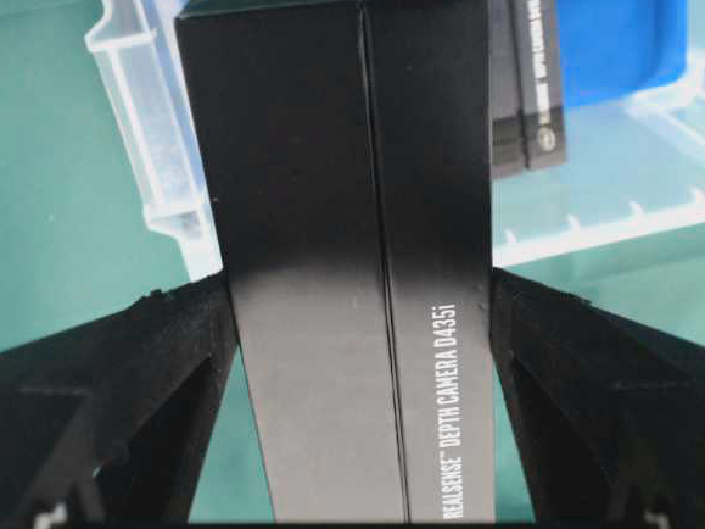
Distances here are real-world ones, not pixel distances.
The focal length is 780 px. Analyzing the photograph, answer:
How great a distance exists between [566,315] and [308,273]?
0.049 m

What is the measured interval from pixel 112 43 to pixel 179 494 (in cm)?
21.1

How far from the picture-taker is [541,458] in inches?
5.12

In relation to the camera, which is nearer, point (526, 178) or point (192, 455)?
point (192, 455)

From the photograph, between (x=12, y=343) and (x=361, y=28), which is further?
(x=12, y=343)

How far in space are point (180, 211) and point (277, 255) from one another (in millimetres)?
186

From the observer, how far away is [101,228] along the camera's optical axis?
0.478 m

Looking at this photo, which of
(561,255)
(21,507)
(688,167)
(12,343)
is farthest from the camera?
(561,255)

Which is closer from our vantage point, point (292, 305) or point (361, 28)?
point (361, 28)

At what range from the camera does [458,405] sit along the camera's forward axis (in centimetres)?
16.5

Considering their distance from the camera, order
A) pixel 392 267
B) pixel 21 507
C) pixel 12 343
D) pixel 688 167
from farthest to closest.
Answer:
1. pixel 12 343
2. pixel 688 167
3. pixel 392 267
4. pixel 21 507

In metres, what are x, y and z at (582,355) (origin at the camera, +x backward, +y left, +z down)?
(-0.108, -0.032, 0.013)

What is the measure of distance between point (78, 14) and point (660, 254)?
0.433 m

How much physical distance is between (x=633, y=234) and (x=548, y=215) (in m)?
0.039

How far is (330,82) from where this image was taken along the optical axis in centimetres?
12.8

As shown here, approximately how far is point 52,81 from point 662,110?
1.161 feet

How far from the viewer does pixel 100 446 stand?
0.095 metres

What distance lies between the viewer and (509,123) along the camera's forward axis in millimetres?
375

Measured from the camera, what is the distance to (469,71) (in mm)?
127

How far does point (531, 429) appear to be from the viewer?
134 mm

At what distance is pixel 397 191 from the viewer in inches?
5.50

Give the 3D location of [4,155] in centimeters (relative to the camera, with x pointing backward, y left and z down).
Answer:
(-45.1, 20.3, -6.4)

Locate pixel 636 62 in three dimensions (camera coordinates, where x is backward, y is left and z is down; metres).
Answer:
(-0.462, -0.170, -0.121)
